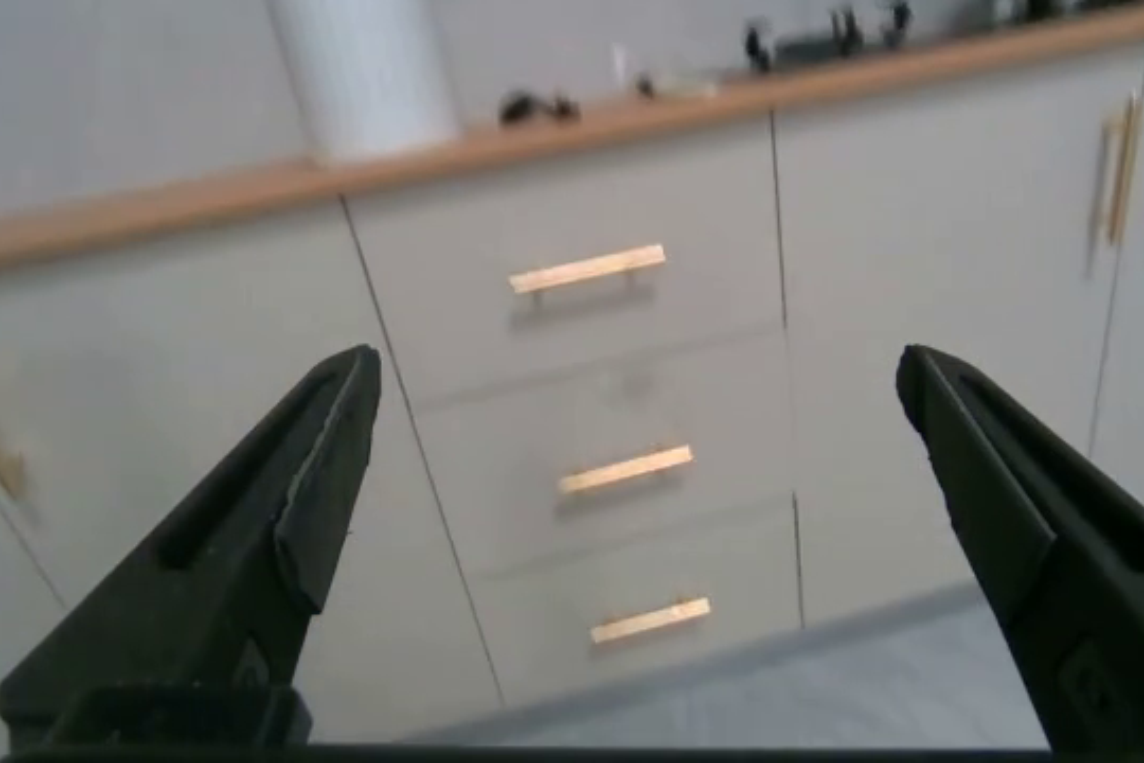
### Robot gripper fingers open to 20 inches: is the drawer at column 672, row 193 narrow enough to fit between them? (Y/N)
Y

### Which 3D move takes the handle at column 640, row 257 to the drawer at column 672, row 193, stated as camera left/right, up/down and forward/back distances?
1.2 inches right, 2.5 inches up and 0.5 inches back

